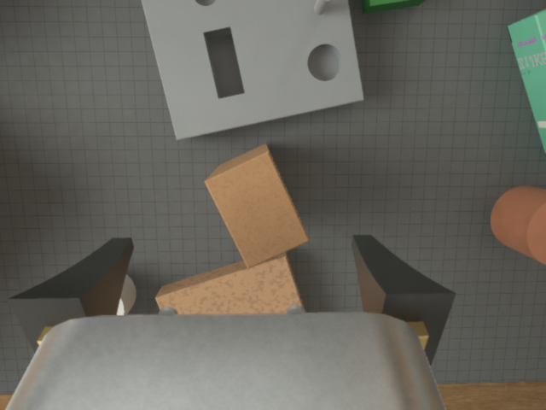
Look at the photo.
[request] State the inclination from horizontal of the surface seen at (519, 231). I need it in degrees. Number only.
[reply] 90
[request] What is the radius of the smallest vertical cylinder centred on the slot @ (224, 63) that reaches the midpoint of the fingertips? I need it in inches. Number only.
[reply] 3.1
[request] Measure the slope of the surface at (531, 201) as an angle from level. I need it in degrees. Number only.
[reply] 90
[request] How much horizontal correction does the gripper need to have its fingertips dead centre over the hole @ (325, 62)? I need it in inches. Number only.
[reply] 3.5
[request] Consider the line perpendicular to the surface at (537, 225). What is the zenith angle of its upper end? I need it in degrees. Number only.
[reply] 0
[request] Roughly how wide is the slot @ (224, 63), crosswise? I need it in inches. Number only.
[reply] 0.6
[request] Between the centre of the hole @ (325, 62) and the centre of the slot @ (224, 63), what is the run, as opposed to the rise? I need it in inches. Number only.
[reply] 2.2
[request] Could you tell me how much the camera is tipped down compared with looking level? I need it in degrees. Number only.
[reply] 79
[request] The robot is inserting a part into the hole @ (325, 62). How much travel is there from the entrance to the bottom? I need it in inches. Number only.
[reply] 0.4
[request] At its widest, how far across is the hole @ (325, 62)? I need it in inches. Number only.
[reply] 0.8
